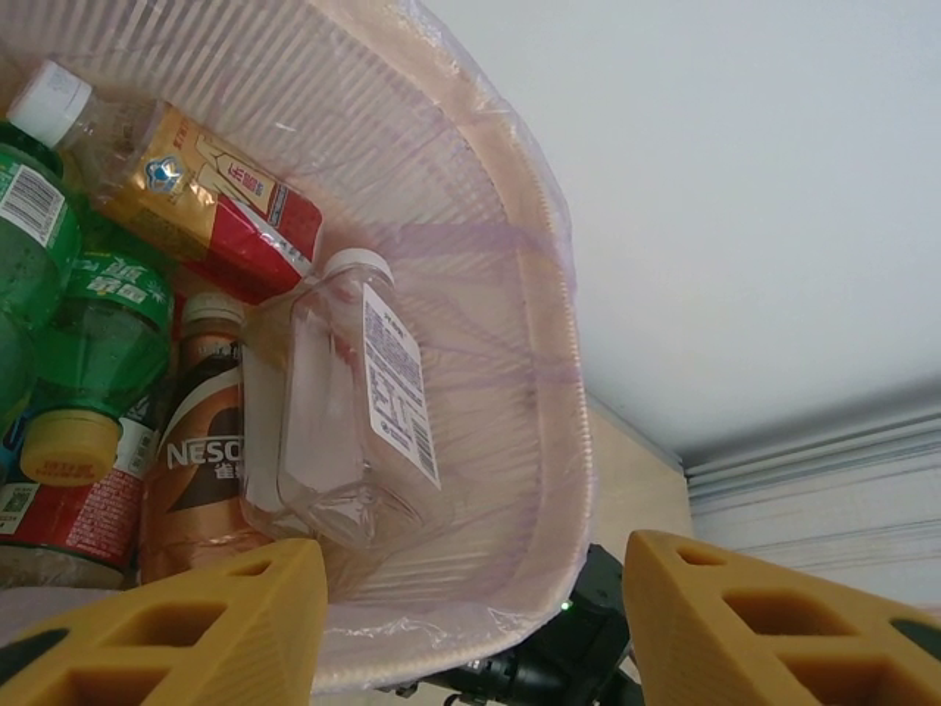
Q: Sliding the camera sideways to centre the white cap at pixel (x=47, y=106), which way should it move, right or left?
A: Left.
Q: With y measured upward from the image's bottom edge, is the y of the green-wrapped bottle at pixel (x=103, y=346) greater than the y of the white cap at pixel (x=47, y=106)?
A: No.
